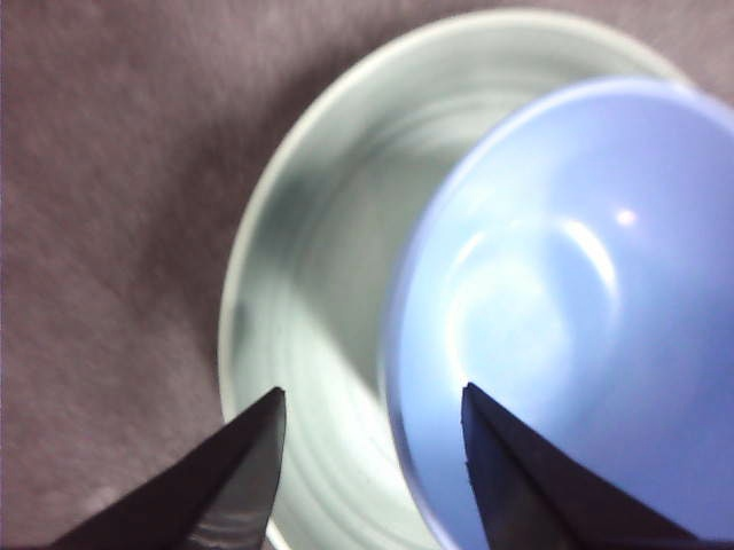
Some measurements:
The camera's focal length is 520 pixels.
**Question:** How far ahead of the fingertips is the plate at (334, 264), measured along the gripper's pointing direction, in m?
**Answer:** 0.053 m

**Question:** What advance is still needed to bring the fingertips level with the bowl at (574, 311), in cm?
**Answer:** 6.4 cm

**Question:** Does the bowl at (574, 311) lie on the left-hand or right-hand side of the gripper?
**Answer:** right

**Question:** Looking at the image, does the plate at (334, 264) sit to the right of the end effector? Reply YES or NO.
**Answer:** NO

